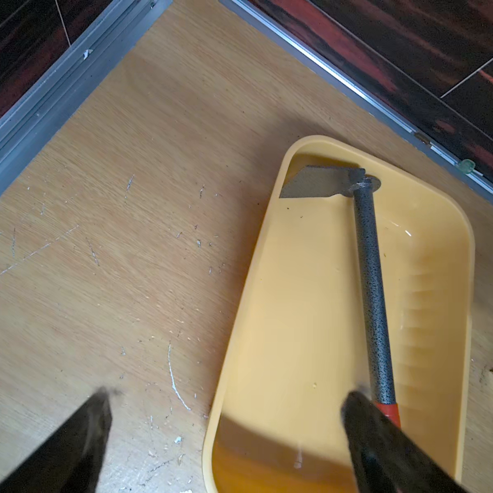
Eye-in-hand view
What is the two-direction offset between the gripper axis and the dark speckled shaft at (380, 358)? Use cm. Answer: right: 16.6, down: 13.6
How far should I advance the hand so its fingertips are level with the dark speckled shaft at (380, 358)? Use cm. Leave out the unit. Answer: 14.5
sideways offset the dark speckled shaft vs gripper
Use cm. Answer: right: 16.6
